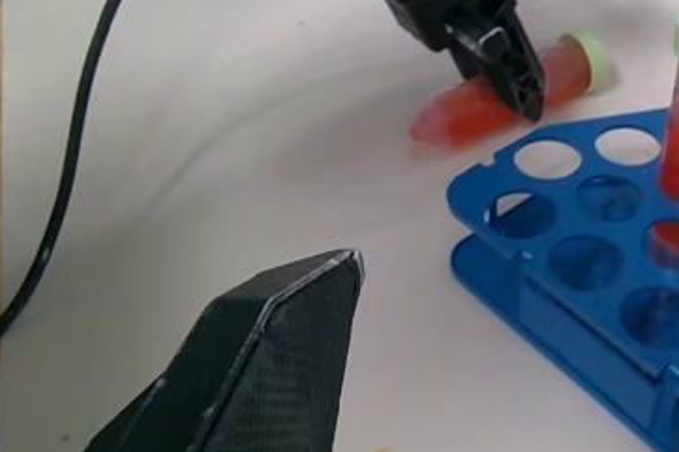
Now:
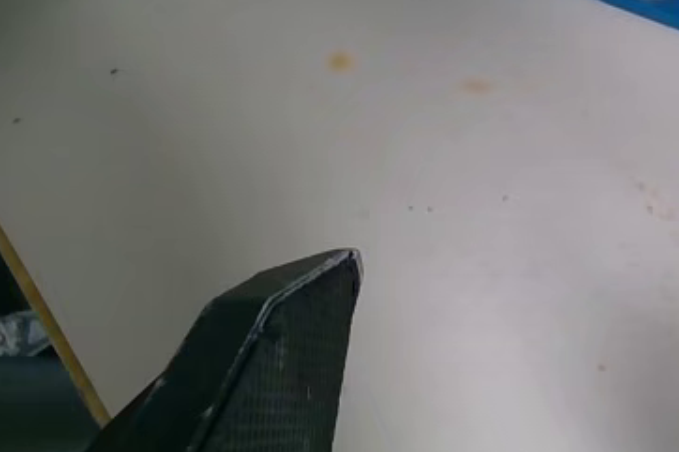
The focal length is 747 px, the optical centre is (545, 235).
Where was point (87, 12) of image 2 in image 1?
[170, 323]
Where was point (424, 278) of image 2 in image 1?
out of view
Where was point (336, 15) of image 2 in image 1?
[396, 398]
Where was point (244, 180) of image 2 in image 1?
out of view
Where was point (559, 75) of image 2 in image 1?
out of view
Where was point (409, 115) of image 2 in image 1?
out of view
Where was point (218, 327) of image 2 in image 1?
on the gripper
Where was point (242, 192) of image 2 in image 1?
out of view
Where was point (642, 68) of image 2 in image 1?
out of view
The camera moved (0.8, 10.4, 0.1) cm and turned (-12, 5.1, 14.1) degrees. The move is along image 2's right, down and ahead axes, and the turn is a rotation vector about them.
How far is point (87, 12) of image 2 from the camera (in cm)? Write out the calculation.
In image 1: (170, 323)
Lens distortion: too large to triangulate
Depth by eye ≈ 29.8 cm
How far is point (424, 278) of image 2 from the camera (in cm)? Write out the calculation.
In image 1: out of view, so can't triangulate
Depth by eye ≈ 23.2 cm
